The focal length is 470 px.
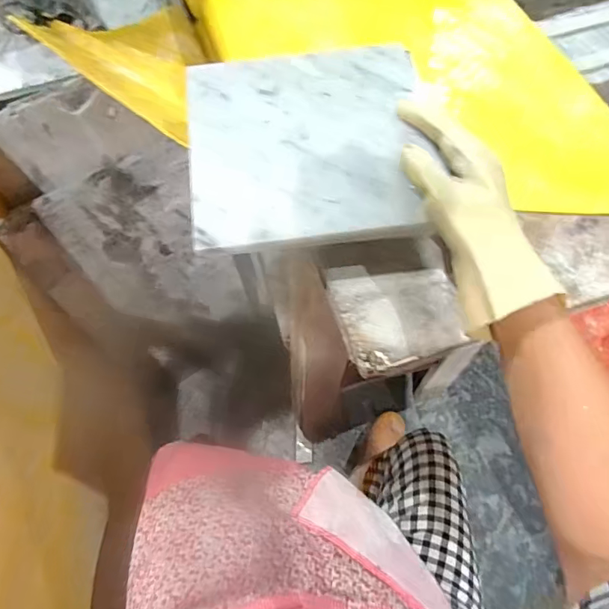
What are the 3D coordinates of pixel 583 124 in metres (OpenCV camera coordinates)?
(0.251, -0.162, 0.437)

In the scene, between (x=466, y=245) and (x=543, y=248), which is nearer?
(x=466, y=245)

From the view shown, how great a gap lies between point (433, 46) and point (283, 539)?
1.897 ft

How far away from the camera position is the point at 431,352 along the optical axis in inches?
13.82

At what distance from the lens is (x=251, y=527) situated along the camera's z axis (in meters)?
0.549

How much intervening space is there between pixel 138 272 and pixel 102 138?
0.249m

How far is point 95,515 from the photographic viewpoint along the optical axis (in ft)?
2.452

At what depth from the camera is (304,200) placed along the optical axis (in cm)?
36.1

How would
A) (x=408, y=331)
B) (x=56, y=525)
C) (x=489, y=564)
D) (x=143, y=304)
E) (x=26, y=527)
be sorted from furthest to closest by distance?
(x=489, y=564) → (x=143, y=304) → (x=56, y=525) → (x=26, y=527) → (x=408, y=331)

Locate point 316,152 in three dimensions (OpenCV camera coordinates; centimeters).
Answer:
(0.9, -12.3, 38.2)

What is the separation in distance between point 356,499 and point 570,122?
48.2cm

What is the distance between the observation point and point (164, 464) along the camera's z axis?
63.9cm

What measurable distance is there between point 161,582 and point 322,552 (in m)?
0.183

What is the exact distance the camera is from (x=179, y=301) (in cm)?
93.5

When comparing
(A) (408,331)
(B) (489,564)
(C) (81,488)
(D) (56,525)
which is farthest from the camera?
(B) (489,564)

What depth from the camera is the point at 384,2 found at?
21.29 inches

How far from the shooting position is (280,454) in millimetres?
1079

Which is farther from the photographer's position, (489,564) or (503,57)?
(489,564)

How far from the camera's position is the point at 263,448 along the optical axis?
1.088 m

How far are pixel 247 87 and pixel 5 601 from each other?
2.000 feet

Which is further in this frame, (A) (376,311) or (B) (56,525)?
(B) (56,525)

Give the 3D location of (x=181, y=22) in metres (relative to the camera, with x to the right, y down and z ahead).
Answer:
(-0.171, -0.390, 0.648)

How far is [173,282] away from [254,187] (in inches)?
22.54
